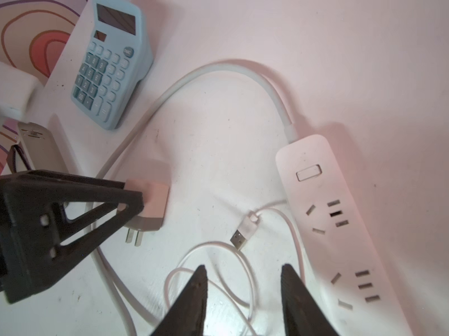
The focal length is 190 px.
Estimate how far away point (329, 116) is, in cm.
16.2
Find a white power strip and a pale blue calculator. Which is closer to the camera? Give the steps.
White power strip: pixel (329, 221), depth: about 12.4 cm
Pale blue calculator: pixel (107, 67), depth: about 24.6 cm
Comparison: 12.4 < 24.6
Closer to the camera: white power strip
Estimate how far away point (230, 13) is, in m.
0.225
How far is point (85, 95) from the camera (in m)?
0.265
